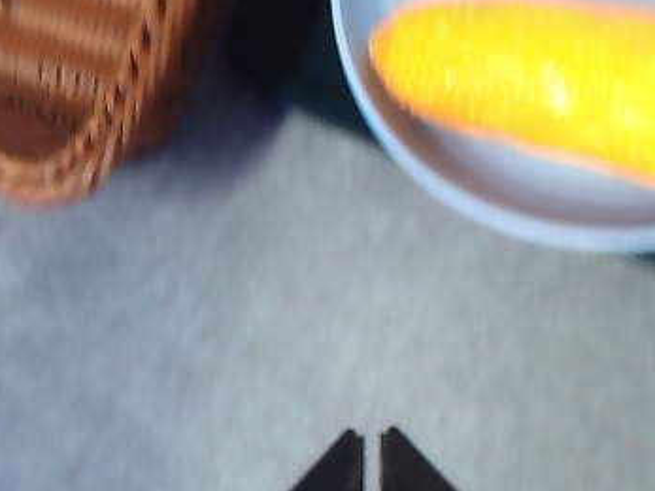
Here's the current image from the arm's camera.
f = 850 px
<question>How far from the camera would you say the spot at (x=533, y=308) is (cm)?</question>
<answer>27.1 cm.</answer>
<question>If I'm looking through this camera, how far away is the spot at (x=410, y=119) (cm)?</question>
<answer>28.3 cm.</answer>
<question>What's the depth of the spot at (x=293, y=467) in this frame (cm)?</question>
<answer>29.4 cm.</answer>
<question>Does the camera see the spot at (x=229, y=144) at a greater distance than the spot at (x=554, y=321)? (Y/N)</question>
<answer>Y.</answer>
<question>what is distance of the spot at (x=272, y=476) to the camera
Give it in cm.</question>
<answer>29.6 cm.</answer>
<question>I need the actual distance from the spot at (x=410, y=119) to the spot at (x=272, y=476), not the on-screen one. Give it in cm.</question>
<answer>13.2 cm.</answer>
<question>Where along the depth axis is the spot at (x=91, y=161), counting from the camera (cm)?</question>
<answer>27.9 cm.</answer>
<question>Estimate the distance that separates the spot at (x=293, y=467) and the spot at (x=554, y=321). Give it in cm.</question>
<answer>10.2 cm.</answer>
